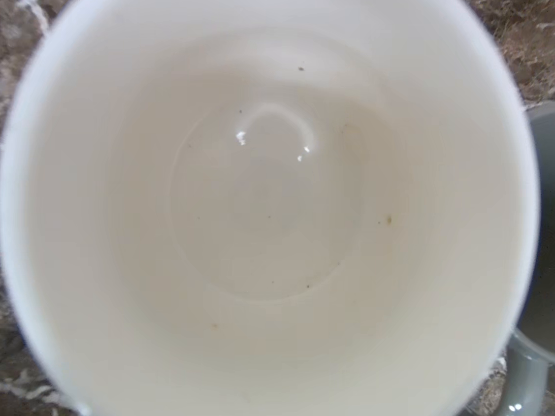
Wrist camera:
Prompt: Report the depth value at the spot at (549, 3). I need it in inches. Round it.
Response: 9

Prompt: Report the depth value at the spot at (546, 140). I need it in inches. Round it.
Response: 5

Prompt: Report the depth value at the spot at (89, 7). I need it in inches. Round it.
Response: 2

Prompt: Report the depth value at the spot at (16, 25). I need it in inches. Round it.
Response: 8

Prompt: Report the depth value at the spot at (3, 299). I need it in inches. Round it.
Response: 7

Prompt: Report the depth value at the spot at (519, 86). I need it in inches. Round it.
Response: 9

